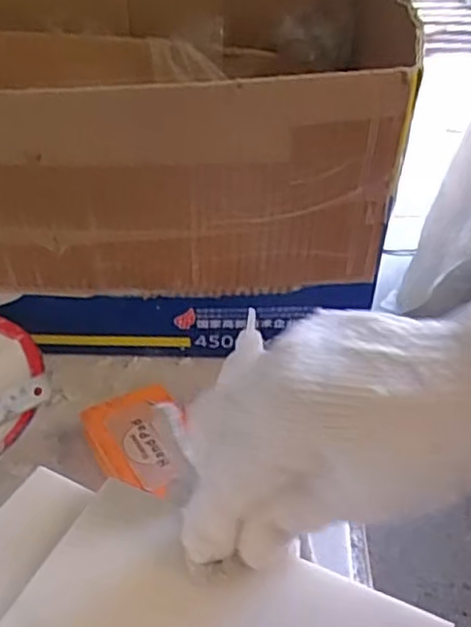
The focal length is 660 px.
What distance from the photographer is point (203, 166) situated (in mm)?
391

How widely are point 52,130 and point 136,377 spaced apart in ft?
0.621

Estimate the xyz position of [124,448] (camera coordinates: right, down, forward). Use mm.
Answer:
(-67, 82, 386)

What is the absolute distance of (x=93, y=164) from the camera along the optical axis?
1.270ft

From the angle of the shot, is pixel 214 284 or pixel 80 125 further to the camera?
pixel 214 284

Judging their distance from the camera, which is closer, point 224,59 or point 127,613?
point 127,613

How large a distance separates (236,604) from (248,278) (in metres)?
0.242

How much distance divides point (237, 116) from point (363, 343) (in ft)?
0.623

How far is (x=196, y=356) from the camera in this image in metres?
0.498

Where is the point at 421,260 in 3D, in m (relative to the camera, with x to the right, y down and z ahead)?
(0.457, -0.123, 1.729)

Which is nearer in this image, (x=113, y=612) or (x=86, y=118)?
(x=113, y=612)

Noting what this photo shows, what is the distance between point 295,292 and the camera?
46.0 cm

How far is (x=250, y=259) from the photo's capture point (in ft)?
1.431

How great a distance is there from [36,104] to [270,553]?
0.869 feet

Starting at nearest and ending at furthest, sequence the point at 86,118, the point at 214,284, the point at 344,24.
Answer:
the point at 86,118 < the point at 214,284 < the point at 344,24

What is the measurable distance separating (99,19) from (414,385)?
532mm

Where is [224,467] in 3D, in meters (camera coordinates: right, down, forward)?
(-0.004, 0.056, 0.233)

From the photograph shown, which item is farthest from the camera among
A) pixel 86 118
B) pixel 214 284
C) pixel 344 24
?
pixel 344 24

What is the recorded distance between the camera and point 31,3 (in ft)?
2.014

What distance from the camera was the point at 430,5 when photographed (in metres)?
2.644

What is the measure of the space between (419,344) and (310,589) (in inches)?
4.05

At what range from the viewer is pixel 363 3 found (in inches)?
23.27

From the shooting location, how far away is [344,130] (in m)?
0.390
